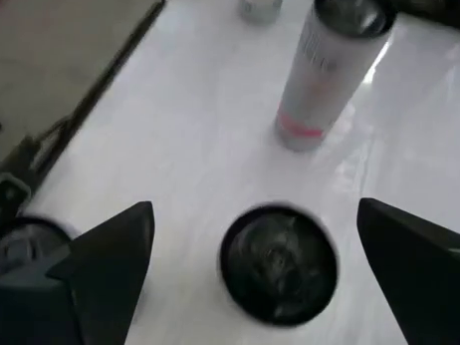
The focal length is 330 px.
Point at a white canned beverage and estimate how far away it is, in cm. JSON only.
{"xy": [349, 21], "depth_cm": 21.5}
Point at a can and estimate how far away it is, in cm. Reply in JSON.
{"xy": [266, 11], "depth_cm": 39.8}
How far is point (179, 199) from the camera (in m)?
0.321
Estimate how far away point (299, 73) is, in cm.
26.1
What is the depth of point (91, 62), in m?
1.425
